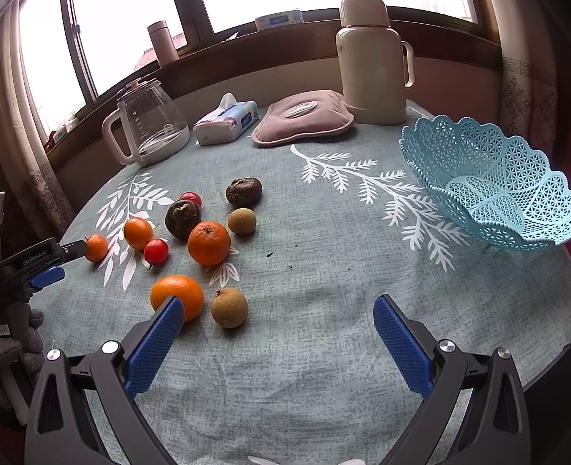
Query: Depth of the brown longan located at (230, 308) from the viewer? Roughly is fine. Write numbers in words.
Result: Fourteen centimetres
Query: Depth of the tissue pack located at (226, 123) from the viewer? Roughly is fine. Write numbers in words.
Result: Thirty-nine centimetres
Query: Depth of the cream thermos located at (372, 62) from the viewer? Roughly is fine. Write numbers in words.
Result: Twenty-nine centimetres
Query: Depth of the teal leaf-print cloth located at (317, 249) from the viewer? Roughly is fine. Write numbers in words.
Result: Nineteen centimetres
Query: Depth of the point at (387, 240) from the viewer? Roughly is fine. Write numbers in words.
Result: Eighteen centimetres
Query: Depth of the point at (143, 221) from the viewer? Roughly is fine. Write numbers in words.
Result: Twenty-four centimetres
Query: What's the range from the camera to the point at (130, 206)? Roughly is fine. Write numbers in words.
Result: Thirty-three centimetres
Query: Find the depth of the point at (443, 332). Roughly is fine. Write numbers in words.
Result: Twelve centimetres
